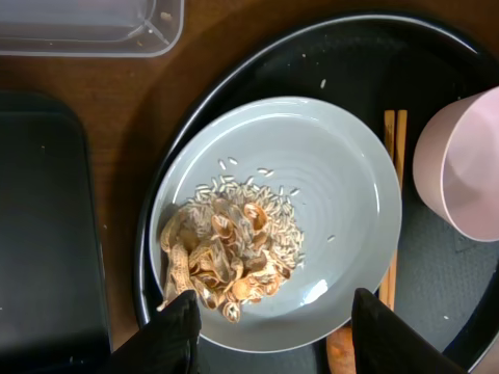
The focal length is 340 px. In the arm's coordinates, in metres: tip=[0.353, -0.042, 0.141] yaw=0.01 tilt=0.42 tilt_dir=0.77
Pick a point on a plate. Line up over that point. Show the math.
Plate: at (298, 178)
Spot straight below the gripper: (213, 203)
Gap right in the picture: about 0.063 m
Gap up in the picture: about 0.013 m
Picture right, in the arm's axes = (cos(yaw), sin(yaw)) = (cos(0.01), sin(0.01)) = (1.000, 0.010)
Picture up, in the arm's axes = (-sin(yaw), cos(yaw)) = (-0.010, 1.000)
Move = gap right * picture right + gap up * picture up = 0.063 * (1.000, 0.010) + 0.013 * (-0.010, 1.000) = (0.063, 0.014) m
New position = tip + move = (0.353, -0.042) + (0.063, 0.014) = (0.416, -0.028) m
Distance to move = sqrt(0.063^2 + 0.014^2) = 0.065 m
Already lined up (within 0.02 m)? 0.065 >= 0.02, so no
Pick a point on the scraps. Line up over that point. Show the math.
Scraps: at (221, 255)
Spot straight below the gripper: (213, 203)
Gap right in the picture: about 0.003 m
Gap up in the picture: about -0.032 m
Picture right, in the arm's axes = (cos(yaw), sin(yaw)) = (cos(0.01), sin(0.01)) = (1.000, 0.010)
Picture up, in the arm's axes = (-sin(yaw), cos(yaw)) = (-0.010, 1.000)
Move = gap right * picture right + gap up * picture up = 0.003 * (1.000, 0.010) + (-0.032) * (-0.010, 1.000) = (0.003, -0.032) m
New position = tip + move = (0.353, -0.042) + (0.003, -0.032) = (0.356, -0.074) m
Distance to move = sqrt(0.003^2 + (-0.032)^2) = 0.032 m
Already lined up (within 0.02 m)? 0.032 >= 0.02, so no
